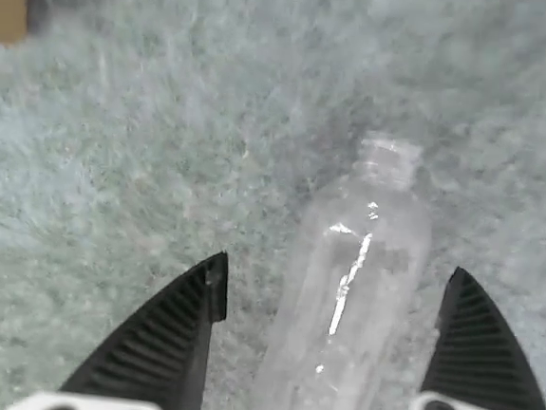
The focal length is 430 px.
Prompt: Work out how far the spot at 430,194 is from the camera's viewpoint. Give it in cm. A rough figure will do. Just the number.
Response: 17

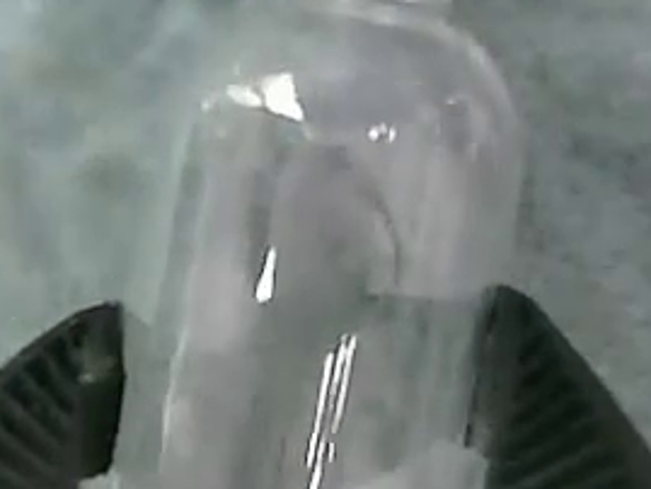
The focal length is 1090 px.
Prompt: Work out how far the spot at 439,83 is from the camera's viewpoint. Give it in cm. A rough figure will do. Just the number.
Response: 13

